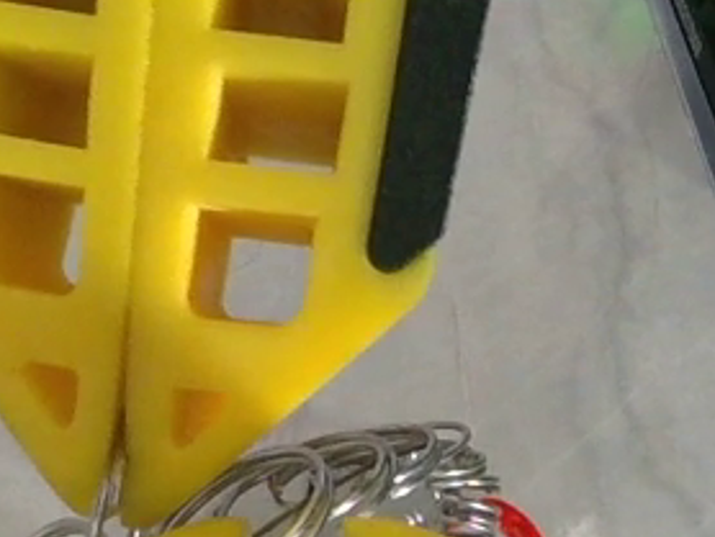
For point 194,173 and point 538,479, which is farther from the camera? point 538,479
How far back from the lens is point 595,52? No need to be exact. 37 cm
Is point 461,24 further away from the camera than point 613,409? no
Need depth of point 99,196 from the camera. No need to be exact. 8 cm
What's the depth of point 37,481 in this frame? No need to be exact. 25 cm
